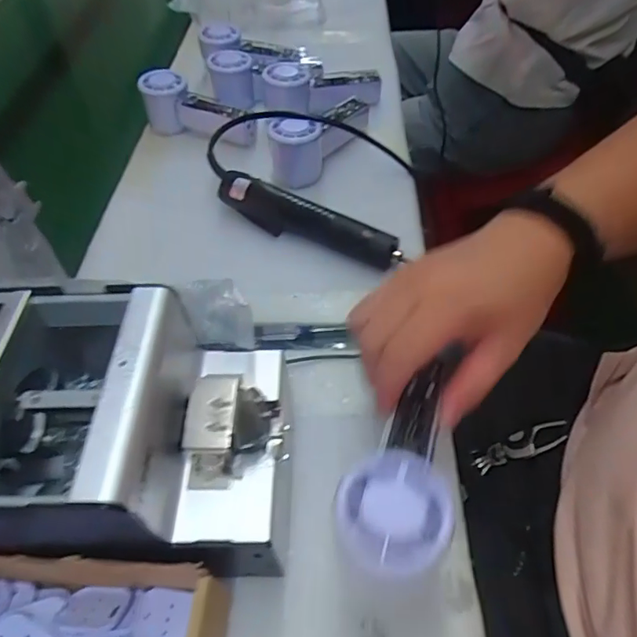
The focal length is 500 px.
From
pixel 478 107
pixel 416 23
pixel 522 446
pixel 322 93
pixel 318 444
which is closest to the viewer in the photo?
pixel 318 444

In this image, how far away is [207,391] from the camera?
0.289 meters

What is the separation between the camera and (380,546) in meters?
0.232

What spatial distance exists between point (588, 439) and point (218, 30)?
26.93 inches

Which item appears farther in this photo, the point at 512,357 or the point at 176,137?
the point at 176,137

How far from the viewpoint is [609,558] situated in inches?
11.30

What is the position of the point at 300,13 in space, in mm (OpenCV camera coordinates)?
(-31, -509, 835)

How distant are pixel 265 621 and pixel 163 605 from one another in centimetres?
6.2

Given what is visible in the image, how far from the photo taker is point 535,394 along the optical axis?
471 millimetres

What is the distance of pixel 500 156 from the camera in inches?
35.09

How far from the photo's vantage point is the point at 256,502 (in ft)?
0.898

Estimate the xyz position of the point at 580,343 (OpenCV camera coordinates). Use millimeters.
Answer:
(237, 22, 451)

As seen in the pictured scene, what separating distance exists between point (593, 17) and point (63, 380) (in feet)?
2.614

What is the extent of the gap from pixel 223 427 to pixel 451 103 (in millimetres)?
735

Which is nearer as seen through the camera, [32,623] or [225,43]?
[32,623]

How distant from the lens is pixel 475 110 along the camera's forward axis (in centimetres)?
80.1

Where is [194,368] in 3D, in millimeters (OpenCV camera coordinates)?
(-83, 33, 335)

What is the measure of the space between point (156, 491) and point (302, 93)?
20.26 inches

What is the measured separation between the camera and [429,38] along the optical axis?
1.092 m

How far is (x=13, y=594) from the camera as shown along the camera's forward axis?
308 mm

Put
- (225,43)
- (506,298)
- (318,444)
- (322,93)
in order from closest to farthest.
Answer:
(506,298), (318,444), (322,93), (225,43)

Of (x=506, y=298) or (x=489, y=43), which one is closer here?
(x=506, y=298)
